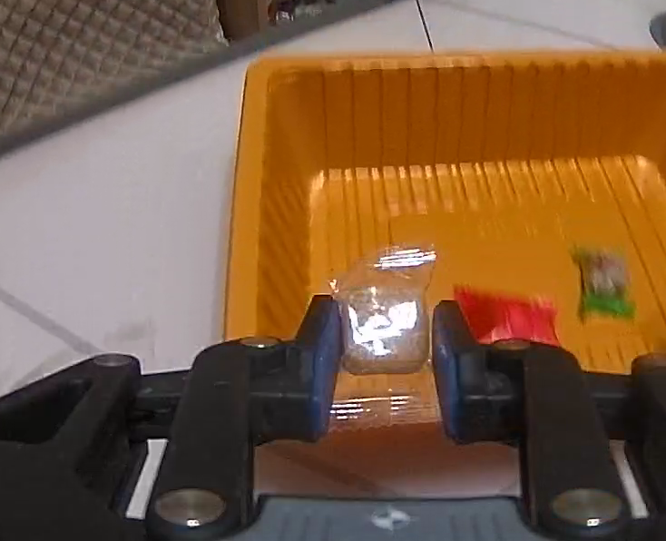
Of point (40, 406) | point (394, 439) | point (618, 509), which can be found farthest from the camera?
point (394, 439)

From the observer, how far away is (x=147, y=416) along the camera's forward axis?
98mm

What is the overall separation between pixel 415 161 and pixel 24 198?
242 mm

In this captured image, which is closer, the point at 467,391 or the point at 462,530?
the point at 462,530

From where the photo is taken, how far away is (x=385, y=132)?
38.0 centimetres

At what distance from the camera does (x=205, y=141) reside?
42.0 cm

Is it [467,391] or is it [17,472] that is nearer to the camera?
[17,472]

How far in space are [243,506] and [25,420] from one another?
1.54 inches

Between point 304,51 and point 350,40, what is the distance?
3.7 centimetres

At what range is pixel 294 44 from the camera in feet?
1.59

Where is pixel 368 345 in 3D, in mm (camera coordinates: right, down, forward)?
(8, 17, 149)

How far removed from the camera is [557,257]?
1.162 feet

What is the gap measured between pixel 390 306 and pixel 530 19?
0.43m

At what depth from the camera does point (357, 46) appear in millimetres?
482

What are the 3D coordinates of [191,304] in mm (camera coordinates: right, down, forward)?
(-72, 19, 344)

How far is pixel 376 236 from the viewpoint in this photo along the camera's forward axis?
0.37 meters

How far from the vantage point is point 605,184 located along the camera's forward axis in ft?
1.26

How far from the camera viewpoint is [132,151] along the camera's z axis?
41.4cm

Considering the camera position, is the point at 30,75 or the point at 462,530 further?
the point at 30,75

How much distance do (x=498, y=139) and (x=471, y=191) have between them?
1.39 inches

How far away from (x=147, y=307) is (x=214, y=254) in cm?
4.8

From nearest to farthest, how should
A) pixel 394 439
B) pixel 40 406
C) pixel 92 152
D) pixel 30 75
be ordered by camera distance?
pixel 40 406, pixel 394 439, pixel 92 152, pixel 30 75

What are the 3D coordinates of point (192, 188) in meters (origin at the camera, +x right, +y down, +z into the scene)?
(-0.083, -0.047, 0.394)
